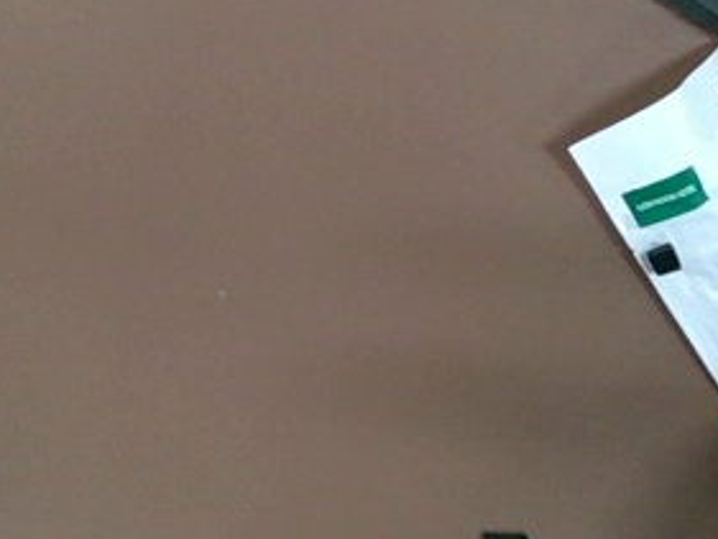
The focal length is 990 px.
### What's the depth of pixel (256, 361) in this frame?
57.4 cm

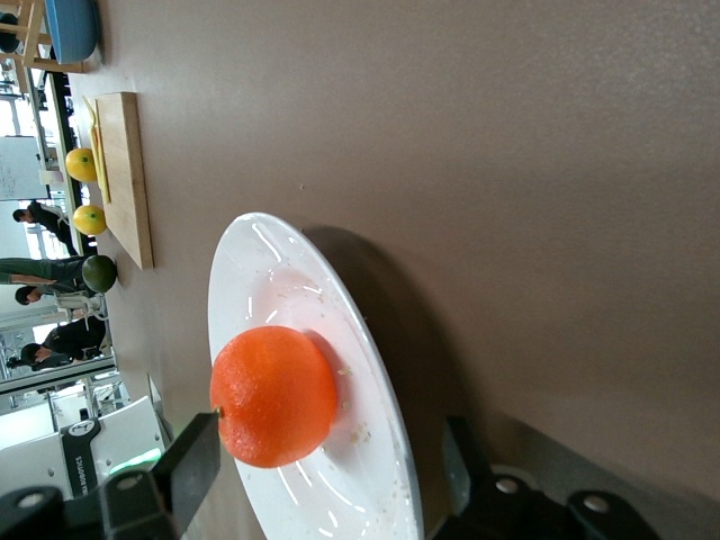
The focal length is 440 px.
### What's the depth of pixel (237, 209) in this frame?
33.1 cm

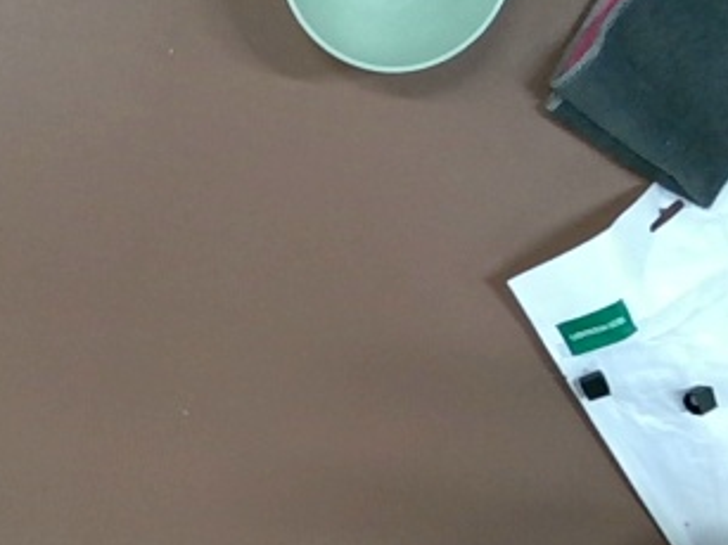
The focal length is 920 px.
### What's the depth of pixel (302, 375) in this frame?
55.7 cm

